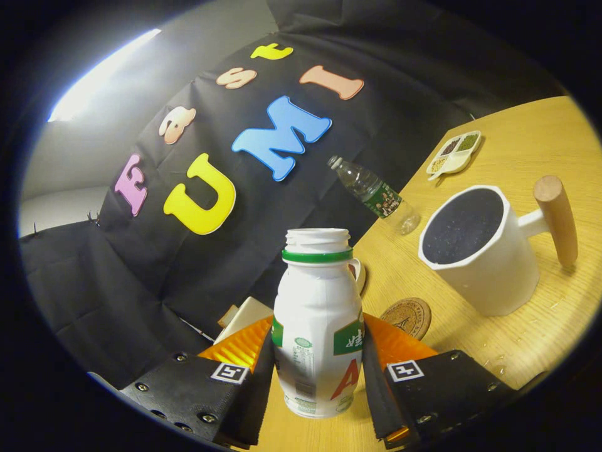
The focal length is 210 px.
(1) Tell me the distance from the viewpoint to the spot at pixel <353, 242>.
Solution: Around 75.3 centimetres
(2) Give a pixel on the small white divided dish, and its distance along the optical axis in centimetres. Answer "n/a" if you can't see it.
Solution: <454, 154>, 36.7 centimetres
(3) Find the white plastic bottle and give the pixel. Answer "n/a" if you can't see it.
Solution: <318, 326>
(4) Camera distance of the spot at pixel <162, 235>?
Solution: Around 81.0 centimetres
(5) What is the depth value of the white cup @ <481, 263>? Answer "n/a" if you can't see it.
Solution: Around 7.4 centimetres
